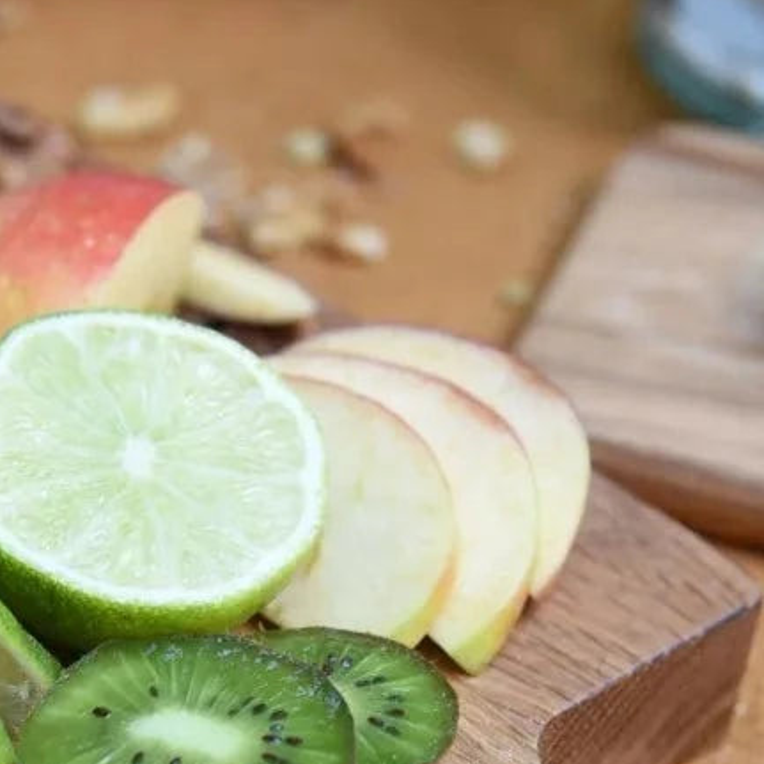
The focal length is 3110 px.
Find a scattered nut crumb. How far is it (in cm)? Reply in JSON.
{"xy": [126, 110], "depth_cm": 58.9}
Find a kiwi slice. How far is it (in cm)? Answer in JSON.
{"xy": [190, 756], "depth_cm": 38.1}
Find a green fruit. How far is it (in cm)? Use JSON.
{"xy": [132, 475], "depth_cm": 40.9}
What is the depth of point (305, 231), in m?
0.554
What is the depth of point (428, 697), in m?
0.401
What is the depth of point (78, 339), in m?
0.420
